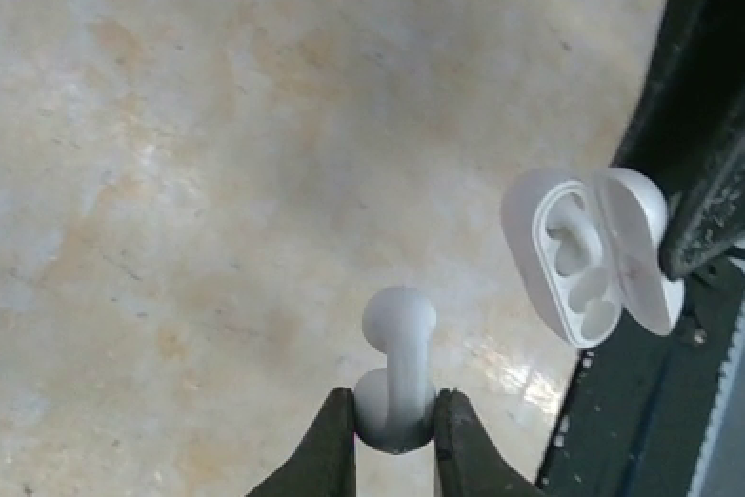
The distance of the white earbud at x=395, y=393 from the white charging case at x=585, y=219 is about 4 inches.
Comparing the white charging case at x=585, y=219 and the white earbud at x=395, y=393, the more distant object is the white charging case.
